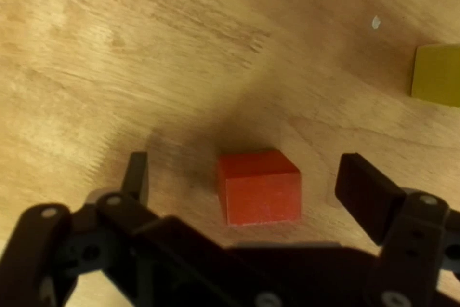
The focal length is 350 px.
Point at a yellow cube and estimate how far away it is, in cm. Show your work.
Pixel: (452, 66)
Endpoints: (450, 45), (450, 105)
Span in the image = 105 − 45 = 60 px
Real span ≈ 2.8 cm
Depth = focal length × real span ÷ span in the image = 350 × 2.8 ÷ 60 = 16.3 cm
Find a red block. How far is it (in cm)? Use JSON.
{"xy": [259, 177], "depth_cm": 16.6}
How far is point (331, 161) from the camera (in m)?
0.207
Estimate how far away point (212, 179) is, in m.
0.209
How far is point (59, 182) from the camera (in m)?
0.209
